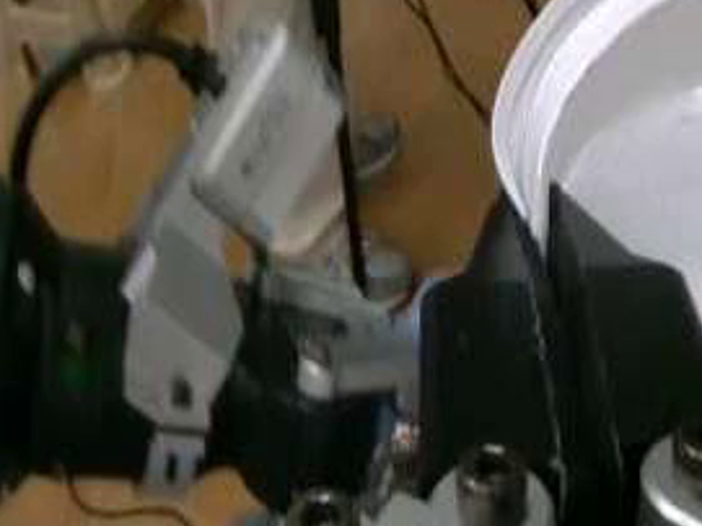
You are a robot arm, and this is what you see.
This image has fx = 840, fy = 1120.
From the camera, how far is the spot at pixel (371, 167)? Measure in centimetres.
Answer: 169.8 centimetres.
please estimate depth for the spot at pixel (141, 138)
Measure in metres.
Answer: 2.014 metres.
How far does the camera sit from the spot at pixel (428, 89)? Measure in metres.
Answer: 1.829 metres.
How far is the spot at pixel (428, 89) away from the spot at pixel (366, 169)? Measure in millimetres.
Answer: 238 millimetres.
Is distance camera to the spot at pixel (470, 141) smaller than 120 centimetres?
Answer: No.
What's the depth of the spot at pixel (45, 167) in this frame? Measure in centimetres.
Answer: 207.5 centimetres.
